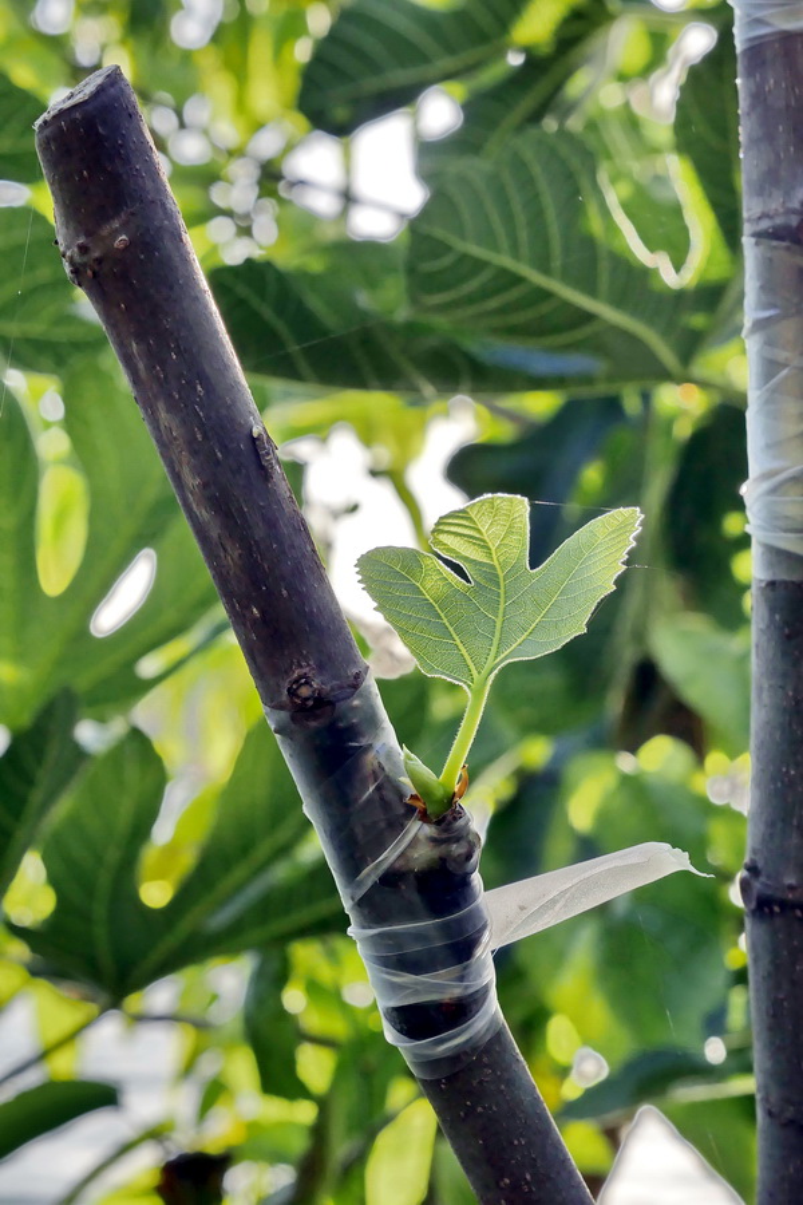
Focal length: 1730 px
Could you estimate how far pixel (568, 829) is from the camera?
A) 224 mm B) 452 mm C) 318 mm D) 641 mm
D
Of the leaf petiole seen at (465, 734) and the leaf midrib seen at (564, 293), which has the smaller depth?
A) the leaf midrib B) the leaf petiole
B
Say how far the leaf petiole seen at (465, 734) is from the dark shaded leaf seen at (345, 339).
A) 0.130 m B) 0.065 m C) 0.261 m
C
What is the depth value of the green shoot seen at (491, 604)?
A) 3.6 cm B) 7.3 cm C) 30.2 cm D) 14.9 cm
C
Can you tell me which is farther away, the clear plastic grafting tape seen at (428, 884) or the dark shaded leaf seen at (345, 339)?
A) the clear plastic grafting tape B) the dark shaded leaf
B
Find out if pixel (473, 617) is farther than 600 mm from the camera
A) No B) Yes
A
